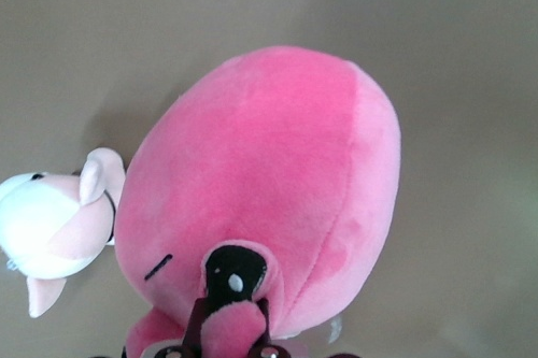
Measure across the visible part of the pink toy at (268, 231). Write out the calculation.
Actual size ~ 12.6 cm
Edges: (134, 156), (362, 283)
Apparent size = sqrt((362 - 134)**2 + (283 - 156)**2) = 261 px
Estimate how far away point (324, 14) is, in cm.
48.2
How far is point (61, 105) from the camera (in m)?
0.504
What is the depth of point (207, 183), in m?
0.175
